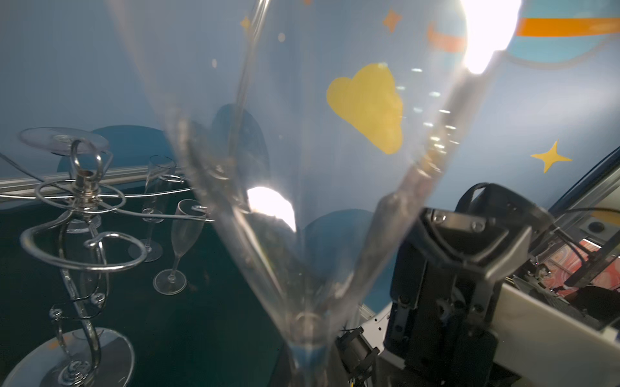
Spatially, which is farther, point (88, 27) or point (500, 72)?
point (500, 72)

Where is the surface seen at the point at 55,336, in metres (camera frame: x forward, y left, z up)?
(0.348, 0.404, -0.180)

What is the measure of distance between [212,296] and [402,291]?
499 millimetres

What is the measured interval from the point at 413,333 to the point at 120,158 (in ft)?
2.557

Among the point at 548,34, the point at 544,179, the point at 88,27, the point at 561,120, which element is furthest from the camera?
the point at 544,179

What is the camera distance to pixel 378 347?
45.6 centimetres

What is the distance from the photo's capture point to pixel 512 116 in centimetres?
53.9

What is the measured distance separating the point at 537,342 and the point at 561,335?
0.51 inches

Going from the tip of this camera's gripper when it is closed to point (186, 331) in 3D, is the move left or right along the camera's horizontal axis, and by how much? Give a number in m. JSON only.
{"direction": "left", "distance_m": 0.246}

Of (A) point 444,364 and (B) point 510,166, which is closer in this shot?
(A) point 444,364

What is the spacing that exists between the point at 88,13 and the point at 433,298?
2.251 feet

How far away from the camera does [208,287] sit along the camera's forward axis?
549 millimetres

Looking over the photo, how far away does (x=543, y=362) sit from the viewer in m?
0.138

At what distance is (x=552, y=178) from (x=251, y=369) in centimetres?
84.0

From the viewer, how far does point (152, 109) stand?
0.605m

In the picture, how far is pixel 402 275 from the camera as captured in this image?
16.0 cm

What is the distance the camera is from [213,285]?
561 mm

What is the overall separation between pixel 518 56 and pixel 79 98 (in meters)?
0.982

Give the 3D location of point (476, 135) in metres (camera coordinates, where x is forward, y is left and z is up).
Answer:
(0.572, -0.452, 0.196)

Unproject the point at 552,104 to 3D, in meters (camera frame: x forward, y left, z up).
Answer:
(0.511, -0.579, 0.246)

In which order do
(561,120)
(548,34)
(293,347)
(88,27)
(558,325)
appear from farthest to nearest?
(561,120) > (548,34) > (88,27) > (558,325) > (293,347)

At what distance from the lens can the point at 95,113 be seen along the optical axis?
0.499m

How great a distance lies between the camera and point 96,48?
1.438ft

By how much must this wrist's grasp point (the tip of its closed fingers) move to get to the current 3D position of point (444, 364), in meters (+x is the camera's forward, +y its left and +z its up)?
(0.063, -0.102, -0.050)

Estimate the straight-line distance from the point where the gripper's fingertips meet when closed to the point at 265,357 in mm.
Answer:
478

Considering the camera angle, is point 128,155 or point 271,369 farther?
point 128,155

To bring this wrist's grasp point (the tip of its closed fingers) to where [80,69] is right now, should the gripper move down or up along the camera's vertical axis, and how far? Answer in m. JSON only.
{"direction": "up", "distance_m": 0.327}
